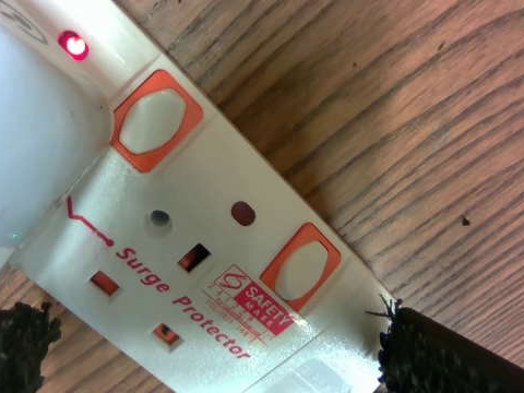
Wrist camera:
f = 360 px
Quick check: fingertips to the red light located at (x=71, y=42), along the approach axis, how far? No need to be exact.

Close to 1 centimeter.

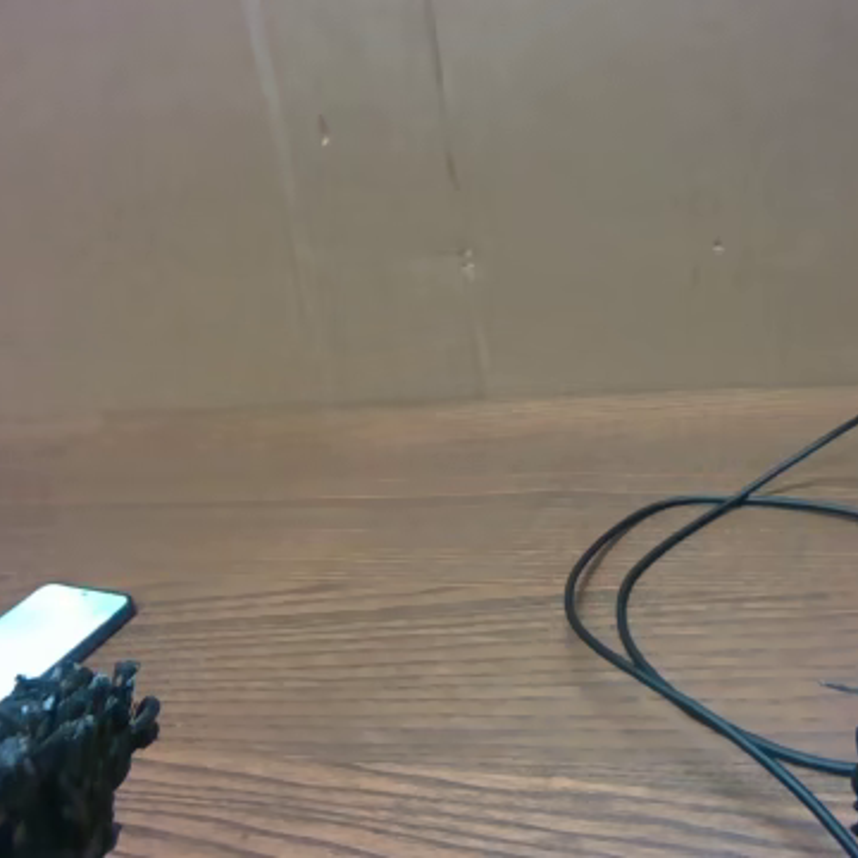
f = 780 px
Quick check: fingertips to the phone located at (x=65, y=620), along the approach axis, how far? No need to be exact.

Close to 27 centimeters.

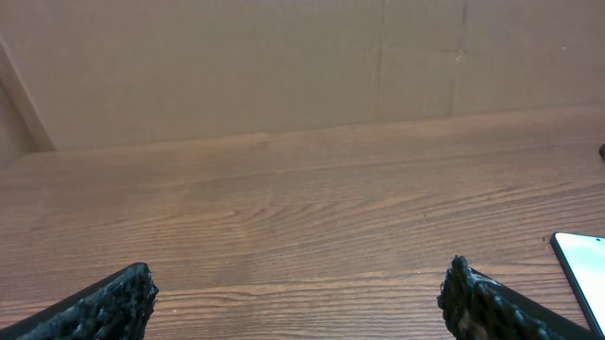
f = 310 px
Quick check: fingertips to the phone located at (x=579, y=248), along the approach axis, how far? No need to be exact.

Close to 16 centimeters.

